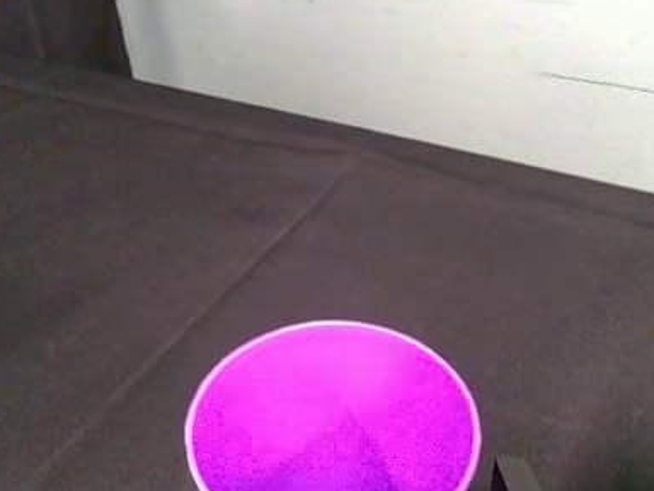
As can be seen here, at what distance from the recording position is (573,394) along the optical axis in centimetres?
25.4

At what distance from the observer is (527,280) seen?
0.312 meters

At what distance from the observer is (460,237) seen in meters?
0.340

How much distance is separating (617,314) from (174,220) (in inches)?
8.86

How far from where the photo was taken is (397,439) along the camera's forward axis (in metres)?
0.180

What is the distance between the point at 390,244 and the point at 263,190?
89mm

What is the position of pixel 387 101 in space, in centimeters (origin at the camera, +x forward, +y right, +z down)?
(73.3, 6.5, -15.5)

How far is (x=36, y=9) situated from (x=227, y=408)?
0.729 m

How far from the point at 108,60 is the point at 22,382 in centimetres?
55.6

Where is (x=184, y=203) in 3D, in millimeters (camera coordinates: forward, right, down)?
(378, -80, -23)

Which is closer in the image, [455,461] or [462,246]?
[455,461]

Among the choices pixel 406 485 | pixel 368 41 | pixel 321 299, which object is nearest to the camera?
pixel 406 485

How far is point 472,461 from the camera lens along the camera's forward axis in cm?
14.4

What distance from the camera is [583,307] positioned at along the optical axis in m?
0.295

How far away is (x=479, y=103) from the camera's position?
67.8cm

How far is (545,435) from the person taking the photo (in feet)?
0.786

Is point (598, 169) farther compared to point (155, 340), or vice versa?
point (598, 169)
